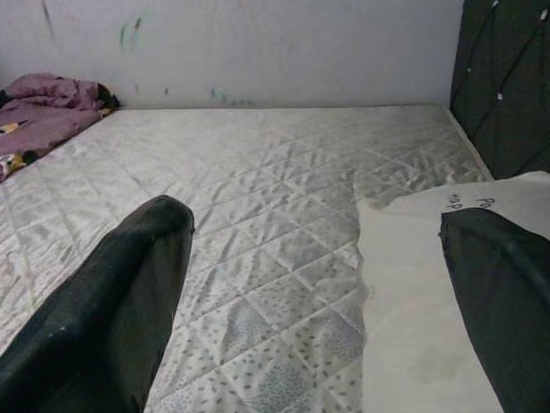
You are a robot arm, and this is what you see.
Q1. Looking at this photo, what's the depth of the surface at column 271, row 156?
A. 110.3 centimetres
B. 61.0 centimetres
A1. A.

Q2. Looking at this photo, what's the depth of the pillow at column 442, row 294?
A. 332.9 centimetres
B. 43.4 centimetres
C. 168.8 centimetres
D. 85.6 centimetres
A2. B.

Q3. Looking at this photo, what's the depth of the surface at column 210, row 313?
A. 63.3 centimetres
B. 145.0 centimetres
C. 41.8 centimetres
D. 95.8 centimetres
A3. A.

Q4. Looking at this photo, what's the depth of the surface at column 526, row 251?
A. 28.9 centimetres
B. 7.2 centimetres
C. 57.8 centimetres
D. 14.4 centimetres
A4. B.

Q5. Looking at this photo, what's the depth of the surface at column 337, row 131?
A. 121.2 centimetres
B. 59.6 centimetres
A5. A.

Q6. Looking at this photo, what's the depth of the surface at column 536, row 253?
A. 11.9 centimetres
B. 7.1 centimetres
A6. B.

